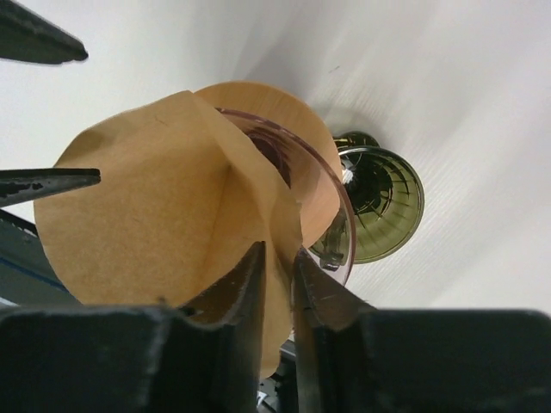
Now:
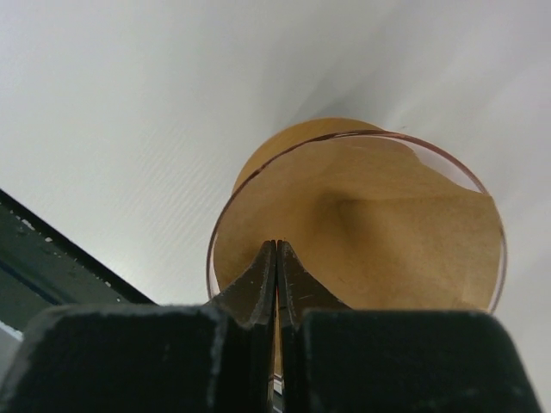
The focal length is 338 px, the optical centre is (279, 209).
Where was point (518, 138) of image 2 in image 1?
[464, 50]
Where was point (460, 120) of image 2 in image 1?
[395, 46]
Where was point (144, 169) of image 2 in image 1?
hidden
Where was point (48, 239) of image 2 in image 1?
hidden
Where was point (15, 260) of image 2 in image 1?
[32, 263]
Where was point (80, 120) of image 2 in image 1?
[39, 134]
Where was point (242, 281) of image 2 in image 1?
on the gripper
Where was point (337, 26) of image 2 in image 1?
out of view
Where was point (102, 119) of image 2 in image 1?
[56, 128]
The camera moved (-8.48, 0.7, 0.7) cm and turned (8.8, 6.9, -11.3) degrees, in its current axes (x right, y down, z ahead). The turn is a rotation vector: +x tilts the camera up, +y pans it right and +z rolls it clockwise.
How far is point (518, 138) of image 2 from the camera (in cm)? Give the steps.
Match in image 1: (464, 50)
Lens distortion: small
Corrected for the turn = (464, 50) rotated by (-8.8, -6.9, 11.3) degrees = (426, 147)
Parallax in x = 426 - 518 = -92 px
Pixels from centre = 426 - 279 = 147 px
Depth = (focal length * move right - pixels from centre * move ahead) / parallax = (338 * (-8.48) - 147 * 0.7) / (-92) = (-2866.24 - 102.9) / (-92) = -2969.14 / (-92) = 32.3 cm
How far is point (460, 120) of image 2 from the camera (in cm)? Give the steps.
Match in image 1: (395, 46)
Lens distortion: small
Corrected for the turn = (395, 46) rotated by (-8.8, -6.9, 11.3) degrees = (368, 130)
Parallax in x = 368 - 460 = -92 px
Pixels from centre = 368 - 279 = 89 px
Depth = (focal length * move right - pixels from centre * move ahead) / parallax = (338 * (-8.48) - 89 * 0.7) / (-92) = (-2866.24 - 62.3) / (-92) = -2928.54 / (-92) = 31.8 cm
